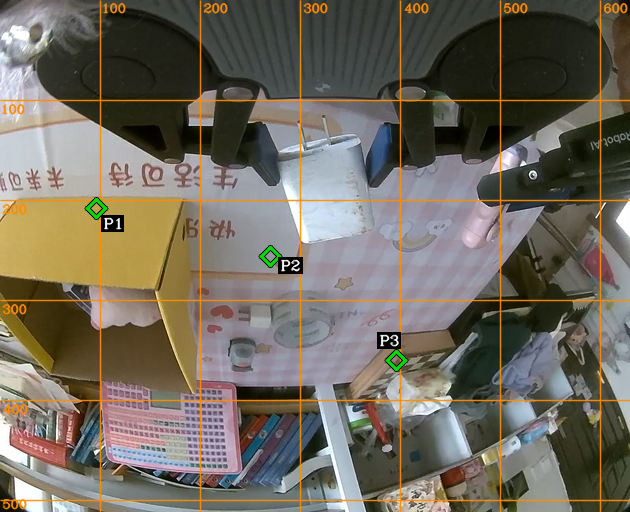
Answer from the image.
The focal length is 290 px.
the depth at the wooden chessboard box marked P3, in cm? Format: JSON {"result_cm": 52.7}
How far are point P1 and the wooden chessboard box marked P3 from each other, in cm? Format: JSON {"result_cm": 53.7}
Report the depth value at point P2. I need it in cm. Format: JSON {"result_cm": 34.5}
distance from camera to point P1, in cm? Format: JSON {"result_cm": 22.0}
